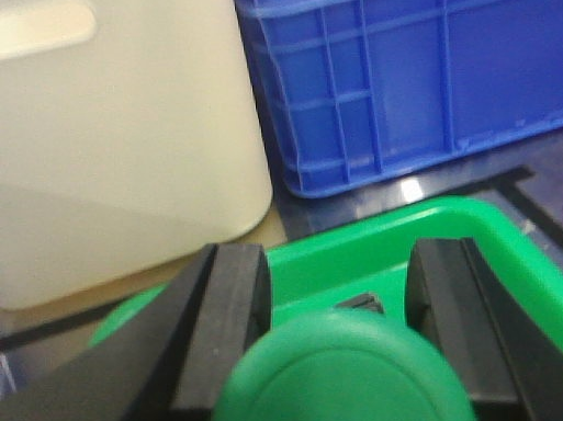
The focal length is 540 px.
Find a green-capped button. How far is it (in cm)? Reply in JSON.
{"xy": [341, 376], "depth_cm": 7.7}
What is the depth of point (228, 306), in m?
0.095
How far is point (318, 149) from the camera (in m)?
0.426
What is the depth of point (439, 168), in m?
0.460
